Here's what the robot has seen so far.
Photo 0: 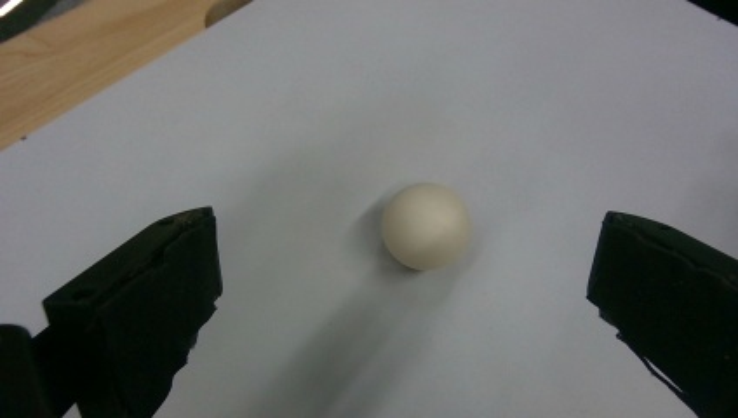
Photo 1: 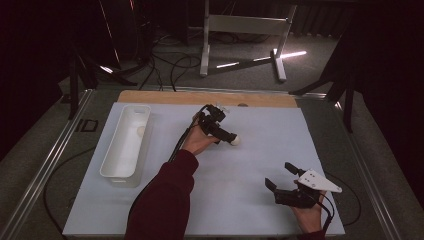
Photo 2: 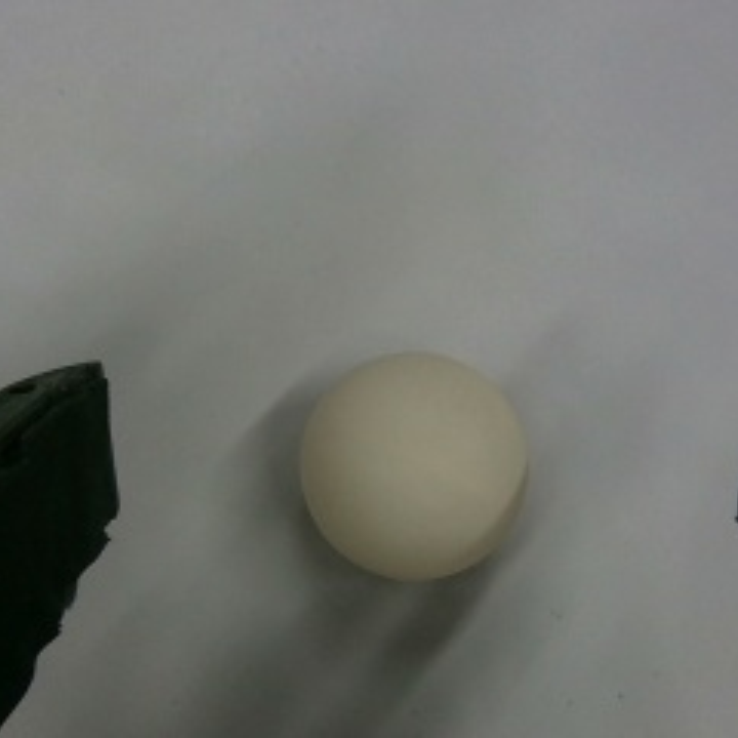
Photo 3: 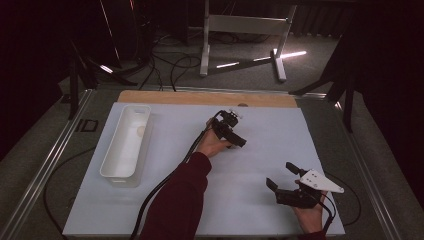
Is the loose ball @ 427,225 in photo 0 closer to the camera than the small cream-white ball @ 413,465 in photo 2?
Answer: No
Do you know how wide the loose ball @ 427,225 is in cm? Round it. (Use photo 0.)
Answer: 4
